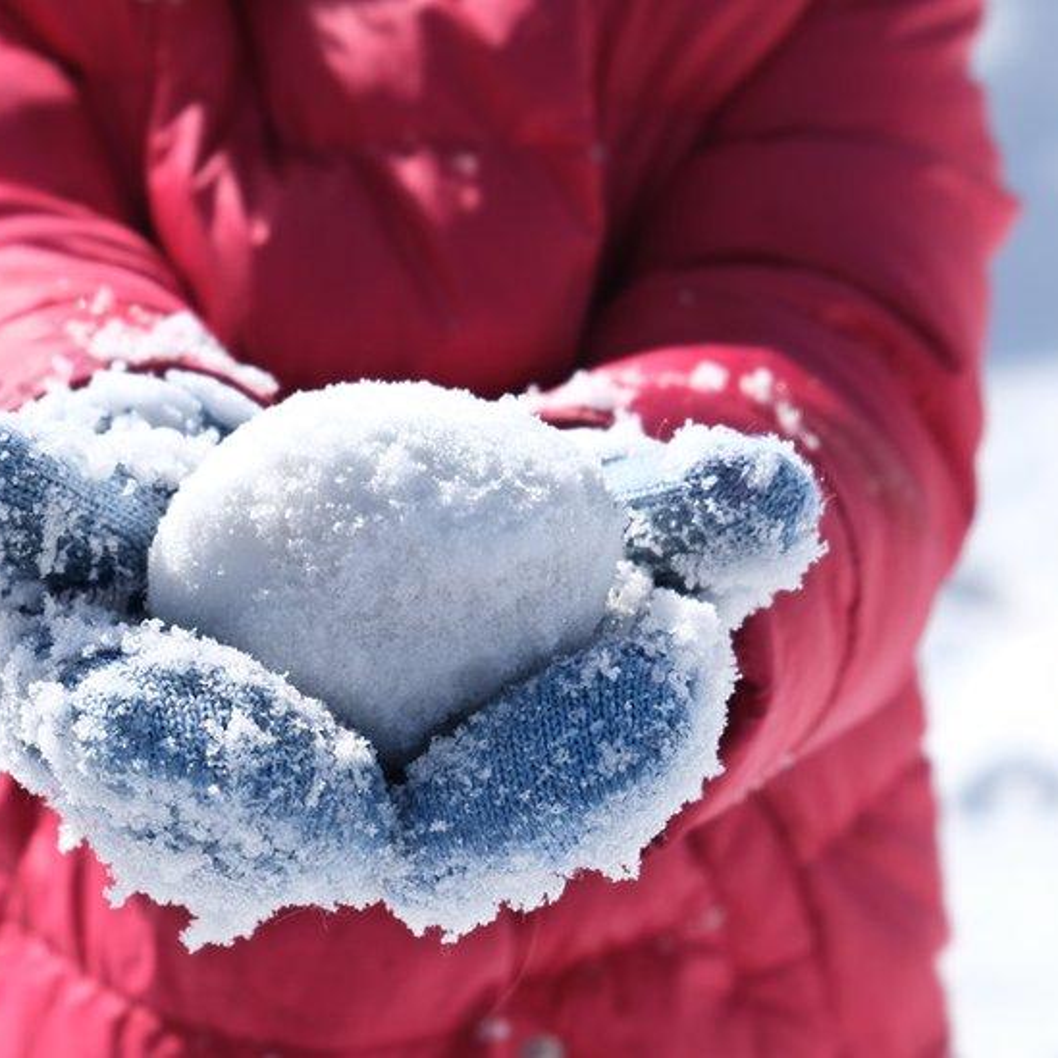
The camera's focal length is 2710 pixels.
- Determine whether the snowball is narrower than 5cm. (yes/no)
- No
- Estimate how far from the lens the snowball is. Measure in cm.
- 55.9cm
